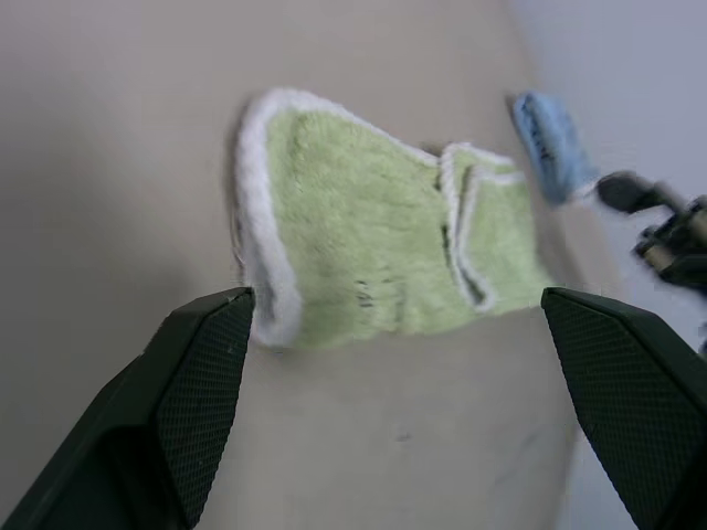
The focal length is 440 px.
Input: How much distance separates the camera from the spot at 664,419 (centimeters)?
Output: approximately 6.3 centimeters
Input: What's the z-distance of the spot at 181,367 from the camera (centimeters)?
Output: approximately 6.5 centimeters
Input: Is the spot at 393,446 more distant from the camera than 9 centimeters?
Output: yes
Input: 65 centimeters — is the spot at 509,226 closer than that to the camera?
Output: yes
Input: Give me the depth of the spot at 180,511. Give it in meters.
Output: approximately 0.066 meters
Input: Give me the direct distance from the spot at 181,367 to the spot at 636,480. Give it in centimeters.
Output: approximately 7.4 centimeters
